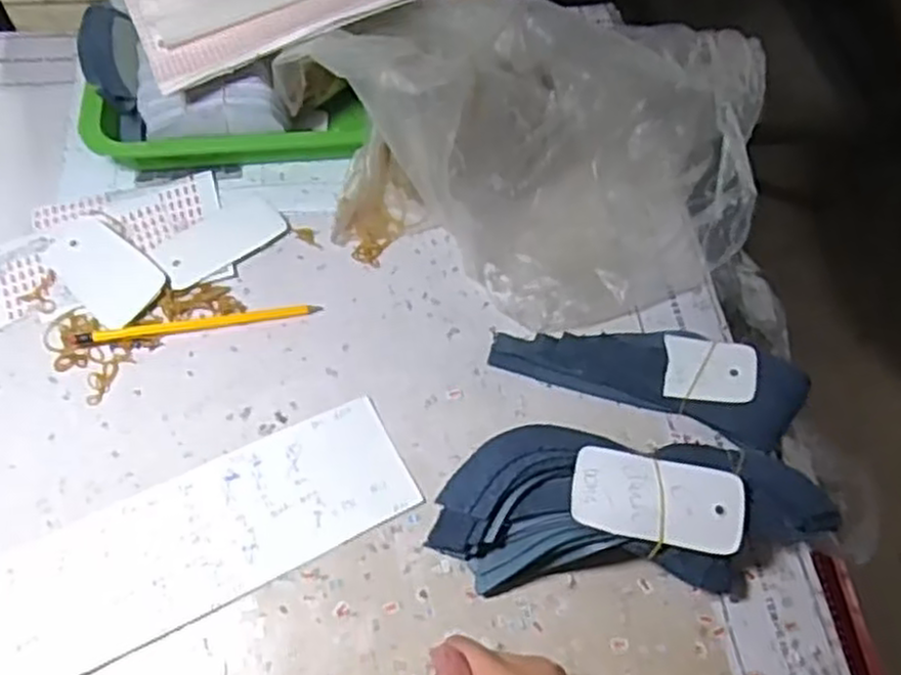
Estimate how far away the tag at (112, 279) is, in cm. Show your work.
Edge pixels: (59, 225), (144, 310)
Physical size parallel to the image plane ≈ 9.3 cm
Size in pixels = √((144 − 59)² + (310 − 225)²) = 120 px
Focal length ≈ 780 px
Depth = focal length × physical size ÷ size in pixels = 780 × 9.3 ÷ 120 = 60.5 cm
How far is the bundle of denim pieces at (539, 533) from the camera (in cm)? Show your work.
Edge pixels: (437, 518), (840, 518)
Physical size parallel to the image plane ≈ 26.2 cm
Size in pixels = 840 − 437 = 403 px
Depth = focal length × physical size ÷ size in pixels = 780 × 26.2 ÷ 403 = 50.7 cm
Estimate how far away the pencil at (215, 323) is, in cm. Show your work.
Edge pixels: (75, 340), (323, 309)
Physical size parallel to the image plane ≈ 18.7 cm
Size in pixels = √((323 − 75)² + (340 − 309)²) = 250 px
Depth = focal length × physical size ÷ size in pixels = 780 × 18.7 ÷ 250 = 58.3 cm
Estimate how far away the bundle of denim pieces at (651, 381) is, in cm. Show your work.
Edge pixels: (496, 333), (789, 427)
Physical size parallel to the image plane ≈ 22.7 cm
Size in pixels = √((789 − 496)² + (427 − 333)²) = 308 px
Depth = focal length × physical size ÷ size in pixels = 780 × 22.7 ÷ 308 = 57.5 cm
